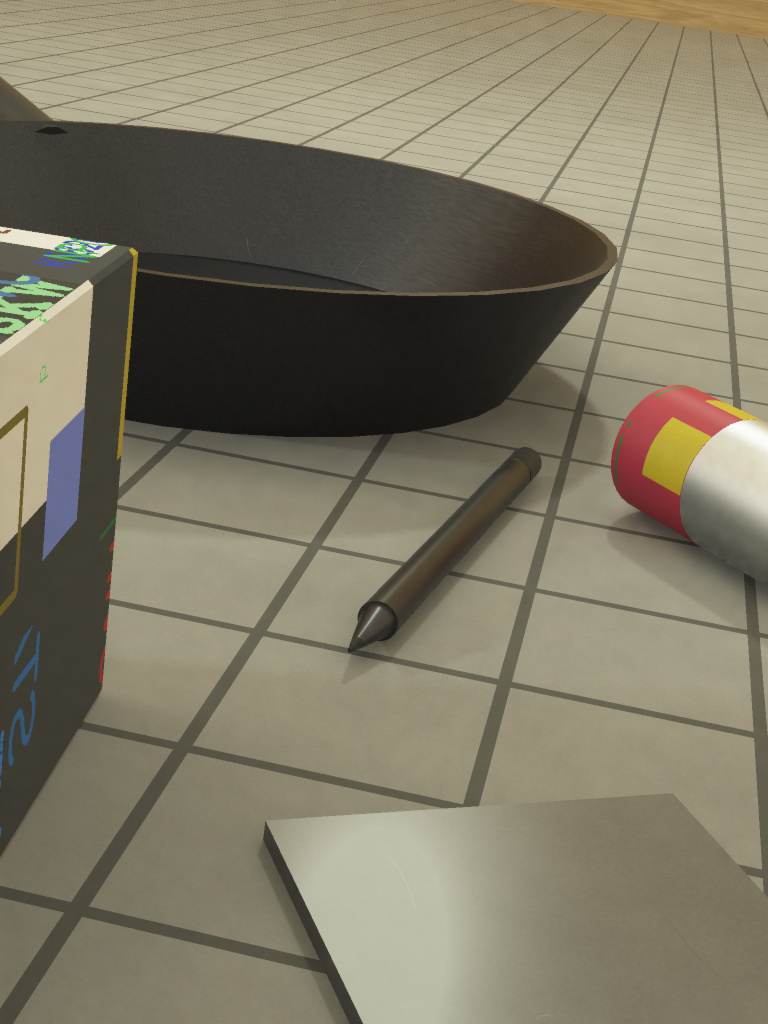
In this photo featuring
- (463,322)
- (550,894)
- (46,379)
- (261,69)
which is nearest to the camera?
(46,379)

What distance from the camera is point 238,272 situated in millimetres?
572

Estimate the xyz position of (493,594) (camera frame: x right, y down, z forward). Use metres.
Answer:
(0.023, 0.018, 0.341)

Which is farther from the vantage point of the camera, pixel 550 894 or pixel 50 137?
pixel 50 137

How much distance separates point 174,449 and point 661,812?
18.3cm

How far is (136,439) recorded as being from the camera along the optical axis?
40.2 centimetres

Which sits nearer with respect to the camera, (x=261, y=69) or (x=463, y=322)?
(x=463, y=322)

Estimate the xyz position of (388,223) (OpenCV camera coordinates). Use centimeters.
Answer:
(0.2, -10.5, 58.3)

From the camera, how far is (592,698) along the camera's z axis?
11.84 inches

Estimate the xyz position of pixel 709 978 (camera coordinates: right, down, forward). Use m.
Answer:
(0.044, 0.063, 0.218)

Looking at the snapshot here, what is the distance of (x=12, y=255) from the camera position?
233mm

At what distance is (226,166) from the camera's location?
595 millimetres

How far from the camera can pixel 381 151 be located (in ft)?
3.05

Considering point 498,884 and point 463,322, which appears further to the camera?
point 463,322

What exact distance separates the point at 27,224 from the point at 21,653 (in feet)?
1.20

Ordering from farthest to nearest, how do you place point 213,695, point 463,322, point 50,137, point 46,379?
point 50,137 → point 463,322 → point 213,695 → point 46,379

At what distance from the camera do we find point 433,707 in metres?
0.29

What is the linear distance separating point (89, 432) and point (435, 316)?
0.583 feet

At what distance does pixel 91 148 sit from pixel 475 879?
0.41 metres

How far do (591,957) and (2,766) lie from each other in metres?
0.09

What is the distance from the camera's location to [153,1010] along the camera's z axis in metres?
0.20

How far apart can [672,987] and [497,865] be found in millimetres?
33

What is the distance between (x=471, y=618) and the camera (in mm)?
327
